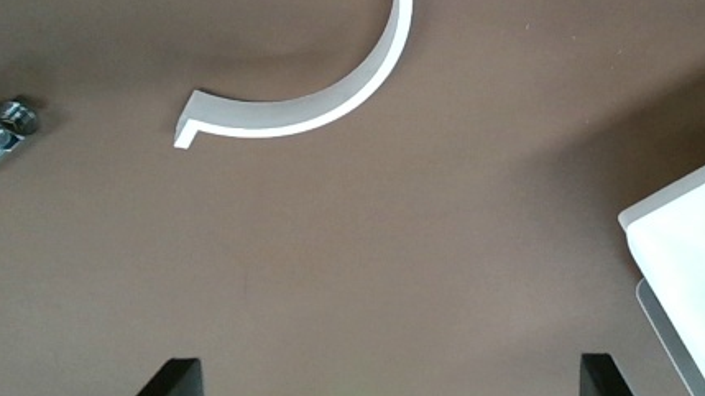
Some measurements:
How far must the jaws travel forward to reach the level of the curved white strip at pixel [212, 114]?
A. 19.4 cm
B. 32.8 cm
A
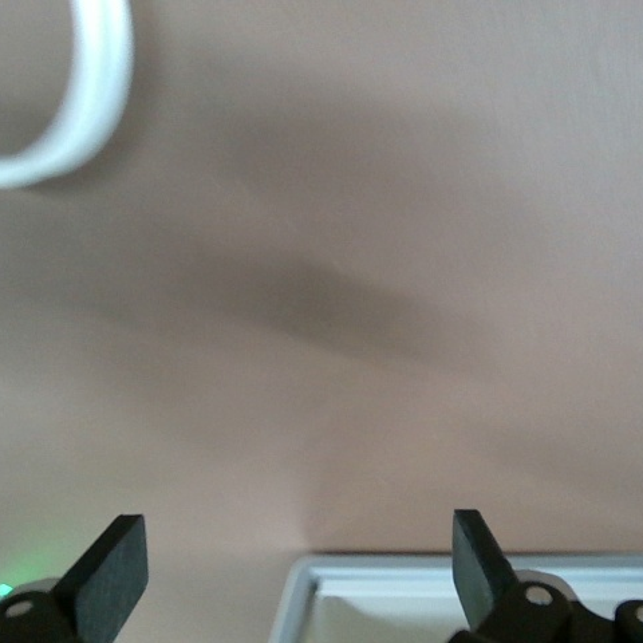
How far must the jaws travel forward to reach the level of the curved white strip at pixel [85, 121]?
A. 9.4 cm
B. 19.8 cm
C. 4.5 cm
A
